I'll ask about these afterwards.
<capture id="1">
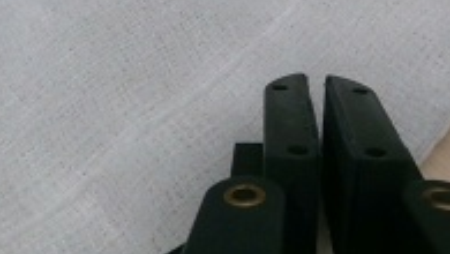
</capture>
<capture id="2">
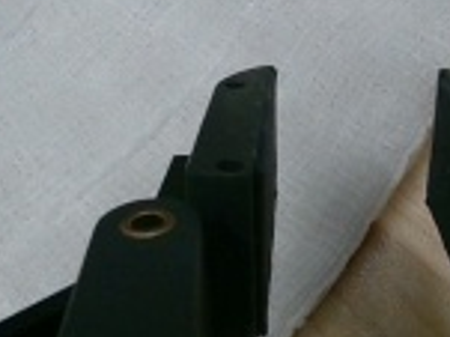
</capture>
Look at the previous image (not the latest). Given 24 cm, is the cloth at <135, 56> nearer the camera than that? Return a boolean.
true
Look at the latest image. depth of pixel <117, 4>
16.4 cm
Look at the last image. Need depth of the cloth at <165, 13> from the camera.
15.9 cm
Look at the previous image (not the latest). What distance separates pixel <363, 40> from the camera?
11.1 cm
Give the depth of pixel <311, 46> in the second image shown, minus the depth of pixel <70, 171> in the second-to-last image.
4.0 cm
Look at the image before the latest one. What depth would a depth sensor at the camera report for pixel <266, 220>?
6.3 cm
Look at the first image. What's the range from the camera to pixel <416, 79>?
10.3 cm
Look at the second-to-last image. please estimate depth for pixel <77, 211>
9.7 cm
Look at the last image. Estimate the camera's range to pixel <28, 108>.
15.5 cm
